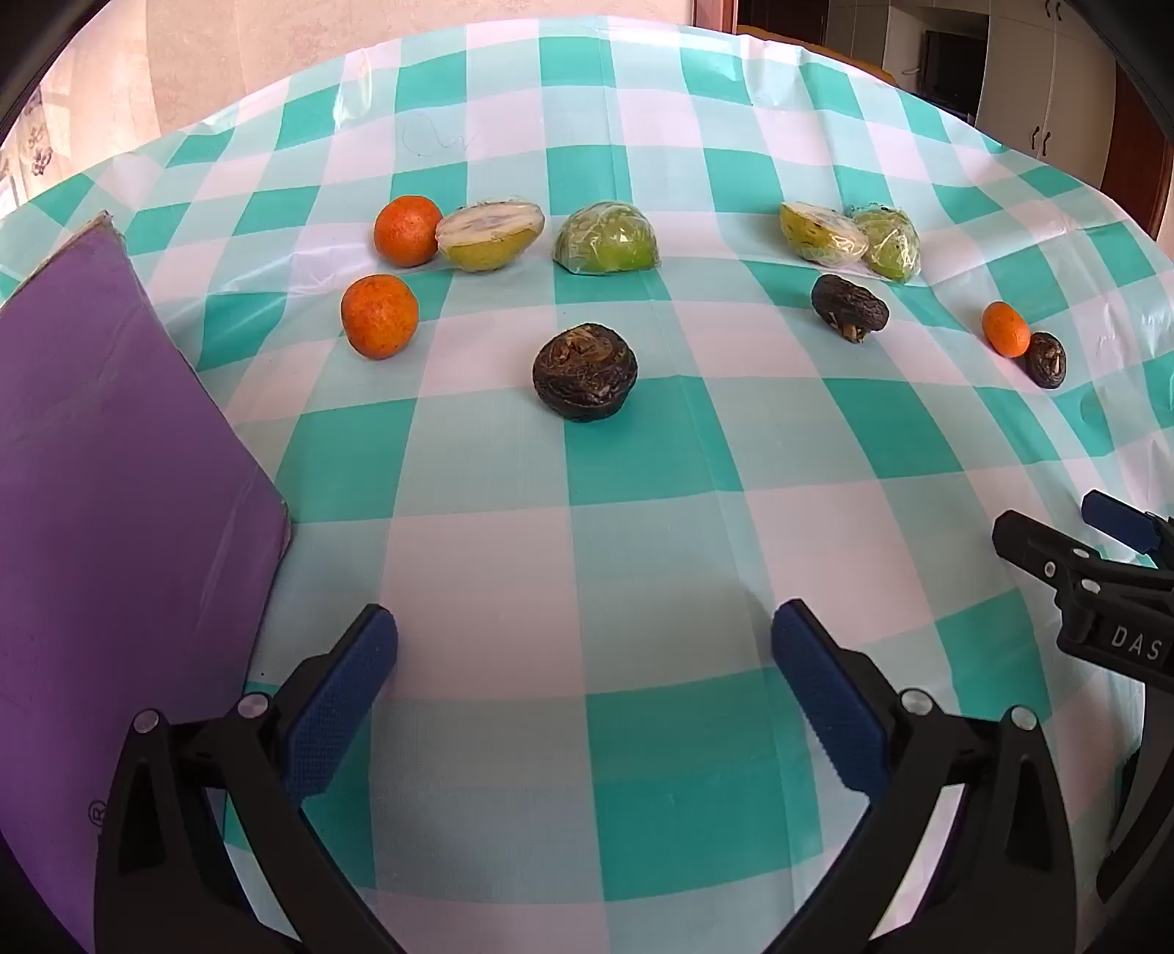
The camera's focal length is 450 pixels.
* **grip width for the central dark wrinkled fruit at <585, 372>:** 0.035 m.
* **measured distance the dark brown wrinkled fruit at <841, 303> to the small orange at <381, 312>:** 0.208 m.
